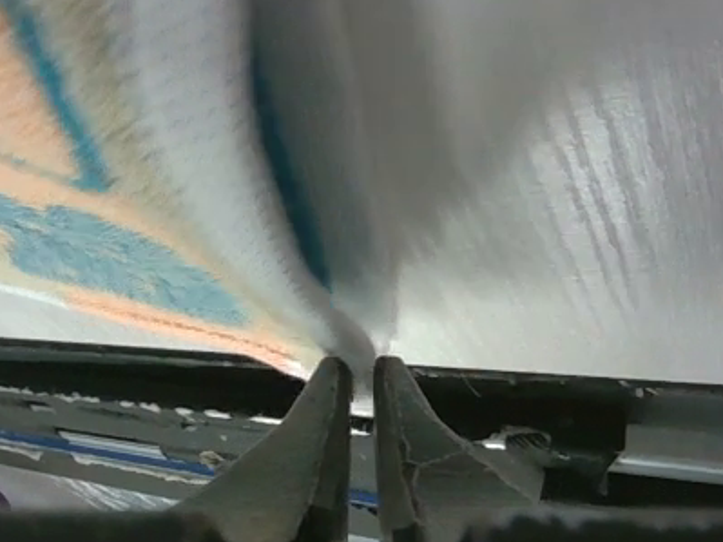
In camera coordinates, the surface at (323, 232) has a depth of 14 centimeters.
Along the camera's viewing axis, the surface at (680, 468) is 19 centimeters out.
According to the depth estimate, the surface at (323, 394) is 12 centimeters from the camera.
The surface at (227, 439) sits 29 centimeters from the camera.
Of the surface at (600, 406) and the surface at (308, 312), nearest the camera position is the surface at (308, 312).
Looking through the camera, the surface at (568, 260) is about 14 centimeters away.
